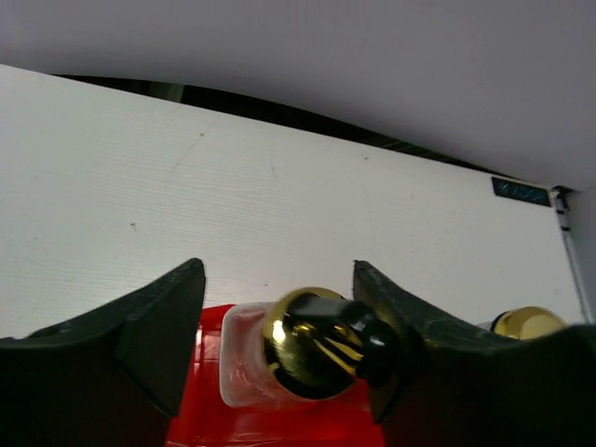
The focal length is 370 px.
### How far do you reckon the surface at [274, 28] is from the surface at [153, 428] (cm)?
The actual distance between the surface at [274, 28] and the surface at [153, 428] is close to 39.9 cm.

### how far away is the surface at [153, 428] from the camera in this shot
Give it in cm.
The range from the camera to the surface at [153, 428] is 9.6 cm.

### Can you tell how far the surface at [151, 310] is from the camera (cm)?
The z-distance from the camera to the surface at [151, 310] is 9.4 cm.

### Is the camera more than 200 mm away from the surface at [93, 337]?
no

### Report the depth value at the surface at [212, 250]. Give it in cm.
The distance between the lens and the surface at [212, 250] is 39.1 cm.

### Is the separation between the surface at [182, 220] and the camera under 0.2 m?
no

